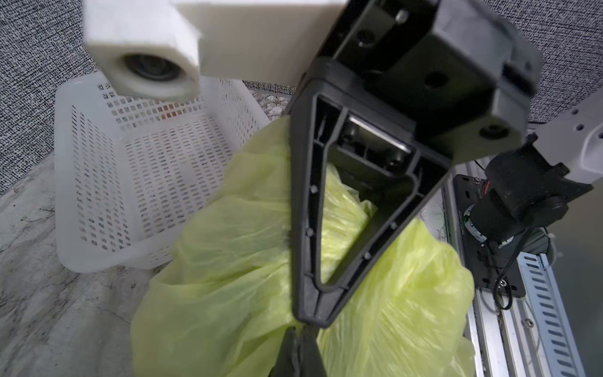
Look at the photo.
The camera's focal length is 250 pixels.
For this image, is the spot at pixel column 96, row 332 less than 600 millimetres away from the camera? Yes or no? Yes
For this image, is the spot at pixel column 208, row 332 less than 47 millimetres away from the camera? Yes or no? No
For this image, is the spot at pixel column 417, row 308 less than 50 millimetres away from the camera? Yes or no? No
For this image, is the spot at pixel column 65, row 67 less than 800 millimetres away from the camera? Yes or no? Yes
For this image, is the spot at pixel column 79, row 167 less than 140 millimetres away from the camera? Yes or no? No
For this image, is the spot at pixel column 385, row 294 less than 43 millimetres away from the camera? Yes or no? No
